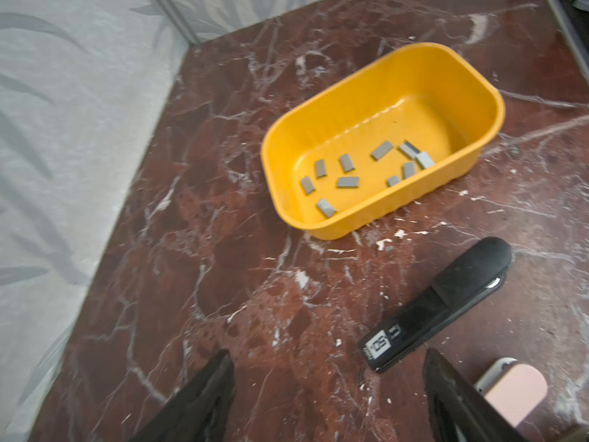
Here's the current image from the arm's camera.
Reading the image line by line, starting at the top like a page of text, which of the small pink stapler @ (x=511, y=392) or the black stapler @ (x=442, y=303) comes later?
the small pink stapler
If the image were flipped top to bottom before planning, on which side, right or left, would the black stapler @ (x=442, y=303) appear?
right
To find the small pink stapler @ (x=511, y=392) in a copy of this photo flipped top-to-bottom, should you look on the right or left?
right
